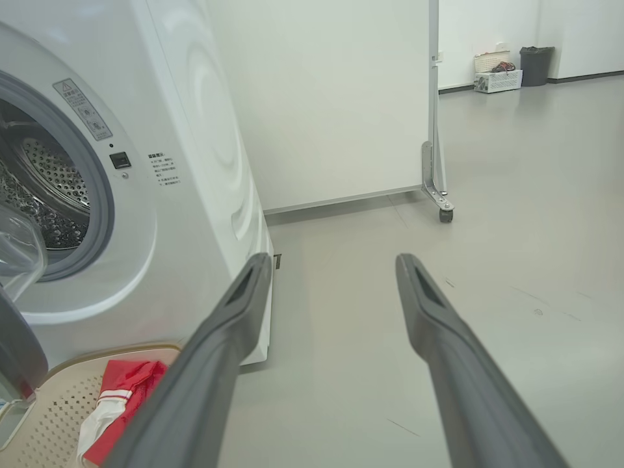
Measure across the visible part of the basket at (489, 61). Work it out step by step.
Physical size ≈ 34.6 cm
Endpoints: (475, 64), (509, 59)
Size in the image = √((509 − 475)² + (64 − 59)²) = 34 px
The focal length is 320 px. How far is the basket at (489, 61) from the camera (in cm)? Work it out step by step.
Depth = focal length × physical size ÷ size in the image = 320 × 34.6 ÷ 34 = 325.6 cm
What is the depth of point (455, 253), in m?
0.948
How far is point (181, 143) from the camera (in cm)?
44.4
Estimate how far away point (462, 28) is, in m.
2.992
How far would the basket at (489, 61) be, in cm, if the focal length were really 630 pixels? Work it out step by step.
Depth = focal length × physical size ÷ size in the image = 630 × 34.6 ÷ 34 = 641.1 cm
